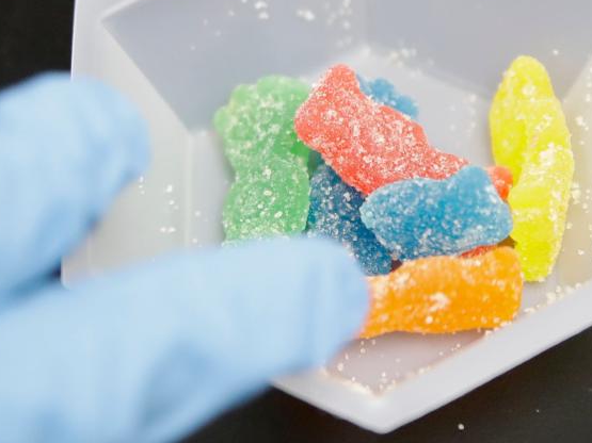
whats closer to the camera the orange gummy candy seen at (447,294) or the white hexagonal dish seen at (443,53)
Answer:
The orange gummy candy.
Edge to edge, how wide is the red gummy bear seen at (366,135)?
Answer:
Around 1.0 centimetres.
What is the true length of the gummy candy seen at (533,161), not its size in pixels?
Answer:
Around 2.7 centimetres.
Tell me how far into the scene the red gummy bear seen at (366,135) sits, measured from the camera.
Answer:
Around 19.9 centimetres.
